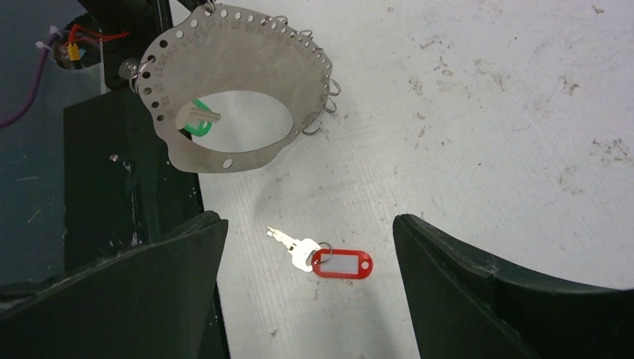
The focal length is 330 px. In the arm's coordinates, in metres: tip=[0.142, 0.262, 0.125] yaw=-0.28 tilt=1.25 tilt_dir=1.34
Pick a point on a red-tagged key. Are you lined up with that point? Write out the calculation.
Red-tagged key: pixel (346, 265)
Where the gripper would land if it went straight down: (333, 256)
Error right in the image ≈ 0.010 m
Error up in the image ≈ -0.007 m
Image right, in the arm's axes = (cos(yaw), sin(yaw)) = (cos(-0.28), sin(-0.28)) = (0.961, -0.276)
Image up, in the arm's axes = (-sin(yaw), cos(yaw)) = (0.276, 0.961)
Move = error right × image right + error up × image up = 0.010 × (0.961, -0.276) + (-0.007) × (0.276, 0.961) = (0.008, -0.009) m
Goal = tip + move = (0.142, 0.262) + (0.008, -0.009) = (0.150, 0.253) m
Distance to move = √(0.008² + (-0.009)²) = 0.012 m
Lined up (within 0.02 m)? 0.012 < 0.02, so yes
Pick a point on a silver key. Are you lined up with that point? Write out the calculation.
Silver key: pixel (300, 248)
Where the gripper would land if it went straight down: (333, 256)
Error right in the image ≈ -0.028 m
Error up in the image ≈ 0.008 m
Image right, in the arm's axes = (cos(yaw), sin(yaw)) = (cos(-0.28), sin(-0.28)) = (0.961, -0.276)
Image up, in the arm's axes = (-sin(yaw), cos(yaw)) = (0.276, 0.961)
Move = error right × image right + error up × image up = -0.028 × (0.961, -0.276) + 0.008 × (0.276, 0.961) = (-0.025, 0.015) m
Goal = tip + move = (0.142, 0.262) + (-0.025, 0.015) = (0.117, 0.277) m
Distance to move = √((-0.025)² + 0.015²) = 0.029 m
Lined up (within 0.02 m)? 0.029 ≥ 0.02, so no
